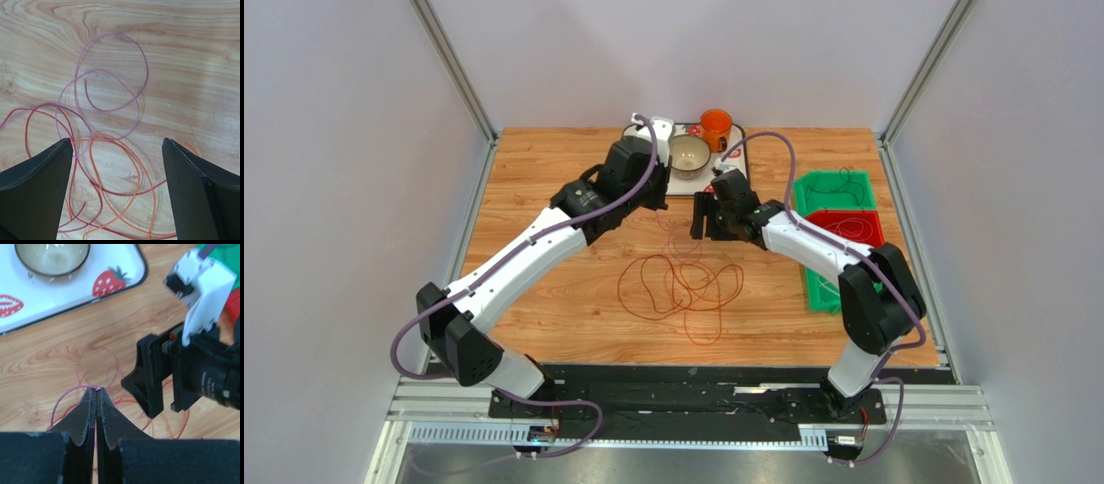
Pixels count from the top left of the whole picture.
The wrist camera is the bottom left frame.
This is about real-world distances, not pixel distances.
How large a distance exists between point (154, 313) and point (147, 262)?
0.375ft

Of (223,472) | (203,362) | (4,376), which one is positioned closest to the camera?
(223,472)

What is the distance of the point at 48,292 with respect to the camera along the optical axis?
16.77 inches

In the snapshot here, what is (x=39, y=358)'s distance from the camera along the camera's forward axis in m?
0.407

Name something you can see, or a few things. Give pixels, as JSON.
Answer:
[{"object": "thin pink cable", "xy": [80, 386]}]

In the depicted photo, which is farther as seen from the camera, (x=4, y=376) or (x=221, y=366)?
(x=4, y=376)

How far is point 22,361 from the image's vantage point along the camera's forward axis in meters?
0.400

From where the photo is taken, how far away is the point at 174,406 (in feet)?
0.850

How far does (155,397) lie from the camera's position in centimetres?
25.5

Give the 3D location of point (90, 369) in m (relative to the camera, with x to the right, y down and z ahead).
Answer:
(-0.057, 0.010, 0.420)

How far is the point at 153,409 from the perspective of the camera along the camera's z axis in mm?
263

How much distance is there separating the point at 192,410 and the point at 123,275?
0.300 meters

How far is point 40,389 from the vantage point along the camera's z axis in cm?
39.8

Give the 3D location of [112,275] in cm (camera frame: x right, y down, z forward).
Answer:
(-1.7, -18.0, 45.5)

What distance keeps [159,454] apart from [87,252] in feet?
1.355

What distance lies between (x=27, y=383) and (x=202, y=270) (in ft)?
1.090

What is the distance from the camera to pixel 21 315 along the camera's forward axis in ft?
1.343

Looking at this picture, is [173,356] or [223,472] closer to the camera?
[223,472]
